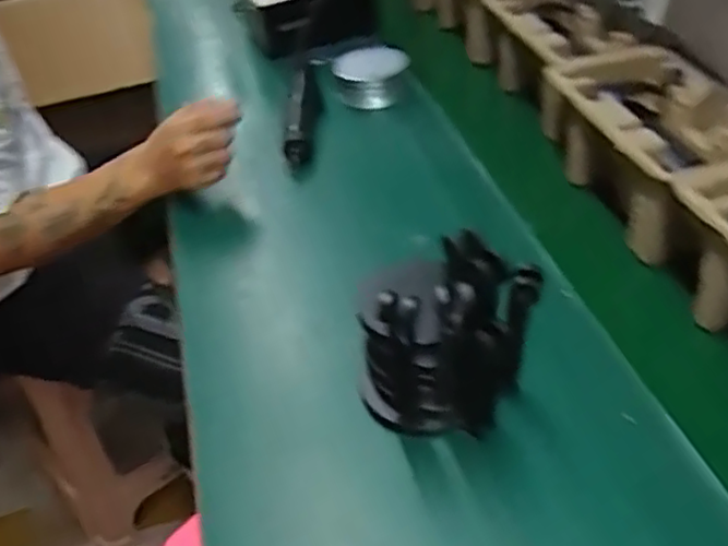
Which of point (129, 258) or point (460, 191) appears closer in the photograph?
point (460, 191)

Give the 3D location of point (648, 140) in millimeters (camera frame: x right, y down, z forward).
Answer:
(255, -119, 628)

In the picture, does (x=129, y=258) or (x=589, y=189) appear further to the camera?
(x=129, y=258)

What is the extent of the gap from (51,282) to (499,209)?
699mm

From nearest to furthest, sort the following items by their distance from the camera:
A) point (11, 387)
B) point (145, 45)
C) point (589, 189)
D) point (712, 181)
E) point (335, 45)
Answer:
point (712, 181) < point (589, 189) < point (335, 45) < point (145, 45) < point (11, 387)

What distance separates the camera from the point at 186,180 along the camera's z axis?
74.6 cm

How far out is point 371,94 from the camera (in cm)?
89.1

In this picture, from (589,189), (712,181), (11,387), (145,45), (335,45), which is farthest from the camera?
(11,387)

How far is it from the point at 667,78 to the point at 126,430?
1.014 meters

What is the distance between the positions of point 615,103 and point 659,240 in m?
0.141

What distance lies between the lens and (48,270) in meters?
1.049

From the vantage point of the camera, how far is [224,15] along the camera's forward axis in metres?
1.188

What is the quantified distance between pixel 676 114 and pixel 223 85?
664 mm

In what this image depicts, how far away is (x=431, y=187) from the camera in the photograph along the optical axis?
782mm

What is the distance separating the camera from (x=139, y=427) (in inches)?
48.47

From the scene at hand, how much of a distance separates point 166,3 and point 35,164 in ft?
1.645

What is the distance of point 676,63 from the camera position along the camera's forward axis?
27.85 inches

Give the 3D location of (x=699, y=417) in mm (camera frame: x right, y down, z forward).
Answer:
(274, 118, 575)

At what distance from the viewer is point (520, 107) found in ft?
2.933

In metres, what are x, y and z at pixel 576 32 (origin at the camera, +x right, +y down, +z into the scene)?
(0.261, -0.295, 0.861)

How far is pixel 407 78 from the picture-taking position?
2.982 ft

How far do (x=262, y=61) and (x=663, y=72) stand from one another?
0.582m

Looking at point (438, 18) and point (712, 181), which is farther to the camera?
point (438, 18)
